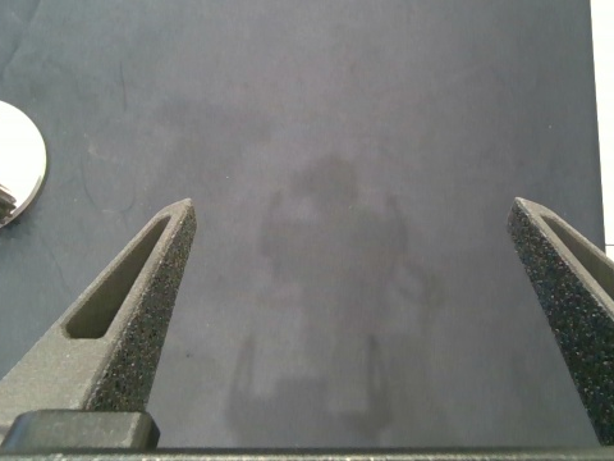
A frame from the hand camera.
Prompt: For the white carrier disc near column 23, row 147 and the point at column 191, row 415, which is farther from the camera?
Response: the white carrier disc near column 23, row 147

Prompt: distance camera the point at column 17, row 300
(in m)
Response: 0.346 metres

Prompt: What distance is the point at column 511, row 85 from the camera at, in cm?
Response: 43.1 centimetres

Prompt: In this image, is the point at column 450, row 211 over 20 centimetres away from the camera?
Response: yes

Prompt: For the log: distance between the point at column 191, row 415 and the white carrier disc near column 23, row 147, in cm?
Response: 28.1 centimetres

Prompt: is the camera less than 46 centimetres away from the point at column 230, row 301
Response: yes

